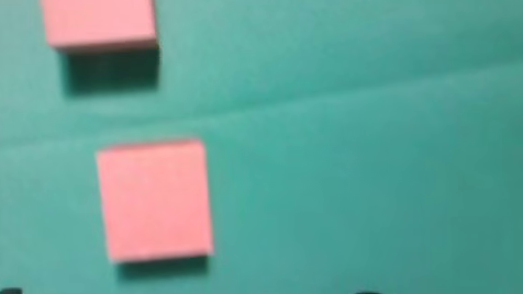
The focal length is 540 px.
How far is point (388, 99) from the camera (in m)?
0.186
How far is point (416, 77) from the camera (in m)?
0.187
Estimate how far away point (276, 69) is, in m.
0.180
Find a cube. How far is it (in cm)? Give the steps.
Location: (154, 190)
Opposite edges: (150, 144), (160, 258)
Apparent size = sqrt((160 - 150)**2 + (258 - 144)**2) = 114 px
Real size ~ 3.3 cm
Distance from the camera = focal length * real size / apparent size = 540 * 3.3 / 114 = 15.6 cm
